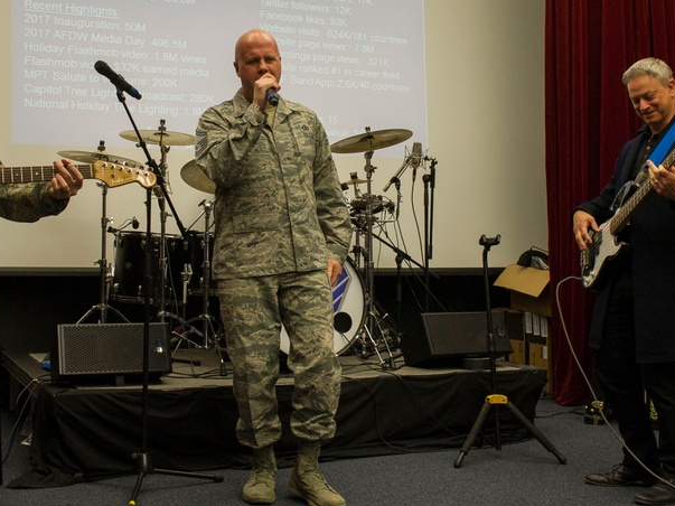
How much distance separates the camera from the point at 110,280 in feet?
16.0

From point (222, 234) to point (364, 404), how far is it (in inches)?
53.0

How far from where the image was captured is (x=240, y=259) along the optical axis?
3103mm

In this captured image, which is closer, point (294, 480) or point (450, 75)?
point (294, 480)

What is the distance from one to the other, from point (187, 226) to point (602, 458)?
9.41 feet

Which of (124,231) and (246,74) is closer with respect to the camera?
(246,74)

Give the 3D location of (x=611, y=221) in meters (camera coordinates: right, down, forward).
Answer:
(1.09, -0.12, 3.39)

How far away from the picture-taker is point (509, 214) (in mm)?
6280

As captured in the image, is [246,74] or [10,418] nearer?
[246,74]

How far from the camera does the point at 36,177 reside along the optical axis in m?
2.40

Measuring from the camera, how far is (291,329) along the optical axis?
10.4 ft

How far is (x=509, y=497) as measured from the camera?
3.20 m

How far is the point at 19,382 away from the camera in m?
4.09

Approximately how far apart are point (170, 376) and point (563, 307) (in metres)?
2.93

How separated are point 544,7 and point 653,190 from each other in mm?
3519

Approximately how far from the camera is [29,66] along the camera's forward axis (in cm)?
489

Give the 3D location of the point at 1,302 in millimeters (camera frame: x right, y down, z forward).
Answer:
(-2218, 327, 5242)

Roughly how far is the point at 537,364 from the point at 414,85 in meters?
2.17

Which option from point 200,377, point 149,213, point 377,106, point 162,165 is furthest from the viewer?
point 377,106

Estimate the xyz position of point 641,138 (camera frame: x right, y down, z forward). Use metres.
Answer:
(1.22, -0.46, 3.45)

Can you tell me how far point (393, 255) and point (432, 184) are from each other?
1.86 feet

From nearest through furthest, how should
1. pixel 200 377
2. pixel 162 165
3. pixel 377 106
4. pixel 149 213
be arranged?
1. pixel 149 213
2. pixel 200 377
3. pixel 162 165
4. pixel 377 106

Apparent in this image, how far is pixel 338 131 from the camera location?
5582mm
